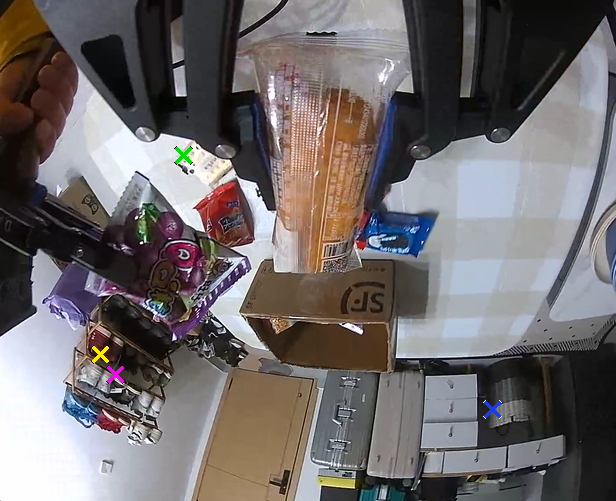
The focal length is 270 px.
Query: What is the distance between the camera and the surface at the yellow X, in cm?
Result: 132.4 cm
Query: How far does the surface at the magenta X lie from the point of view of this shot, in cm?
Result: 132.4 cm
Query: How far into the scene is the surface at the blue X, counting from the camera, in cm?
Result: 133.7 cm
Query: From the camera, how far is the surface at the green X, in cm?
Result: 34.2 cm
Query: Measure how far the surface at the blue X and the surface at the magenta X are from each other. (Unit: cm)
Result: 260.1 cm
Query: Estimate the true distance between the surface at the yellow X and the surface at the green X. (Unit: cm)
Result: 175.6 cm
